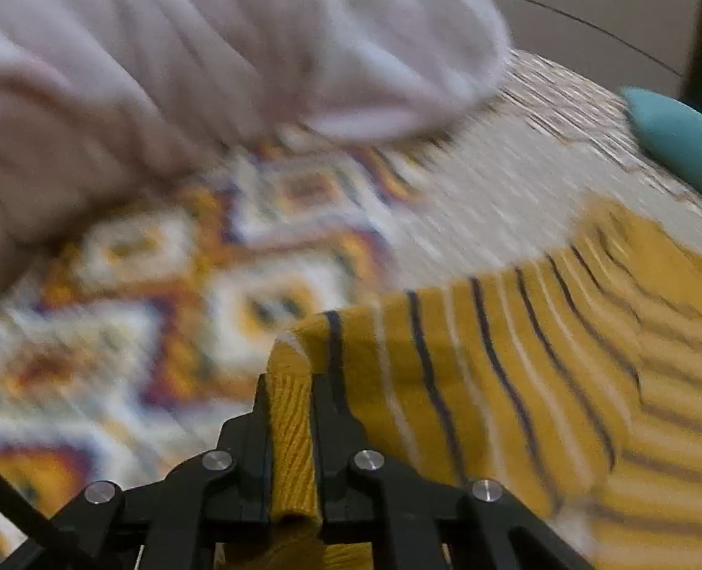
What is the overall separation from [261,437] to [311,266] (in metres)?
0.17

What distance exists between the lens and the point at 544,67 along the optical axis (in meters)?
1.05

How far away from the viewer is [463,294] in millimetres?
190

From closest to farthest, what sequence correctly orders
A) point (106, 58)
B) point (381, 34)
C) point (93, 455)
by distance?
1. point (93, 455)
2. point (106, 58)
3. point (381, 34)

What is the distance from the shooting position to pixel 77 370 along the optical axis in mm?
165

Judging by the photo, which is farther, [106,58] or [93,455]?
[106,58]

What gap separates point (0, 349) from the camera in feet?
0.50

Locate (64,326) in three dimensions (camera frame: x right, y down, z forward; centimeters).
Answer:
(-17.5, 2.6, 18.5)

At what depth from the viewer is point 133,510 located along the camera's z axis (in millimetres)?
56

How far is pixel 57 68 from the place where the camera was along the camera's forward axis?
0.15m

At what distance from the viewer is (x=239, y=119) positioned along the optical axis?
0.32m

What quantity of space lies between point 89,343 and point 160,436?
7.7 centimetres

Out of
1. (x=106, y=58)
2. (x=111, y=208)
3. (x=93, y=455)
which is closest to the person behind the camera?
(x=93, y=455)

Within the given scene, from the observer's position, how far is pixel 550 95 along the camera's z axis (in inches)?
31.41

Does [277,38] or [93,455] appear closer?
[93,455]

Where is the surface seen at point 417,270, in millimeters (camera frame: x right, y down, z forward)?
(45, -10, 256)

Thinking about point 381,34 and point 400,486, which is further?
point 381,34

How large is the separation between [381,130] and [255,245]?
19.7 centimetres

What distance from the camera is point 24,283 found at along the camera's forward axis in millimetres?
202

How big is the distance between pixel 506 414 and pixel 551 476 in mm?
36

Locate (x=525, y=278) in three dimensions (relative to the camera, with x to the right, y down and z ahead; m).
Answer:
(0.105, -0.004, 0.211)

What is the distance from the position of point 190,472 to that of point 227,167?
1.030 feet

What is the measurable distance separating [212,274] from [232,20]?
0.20 meters
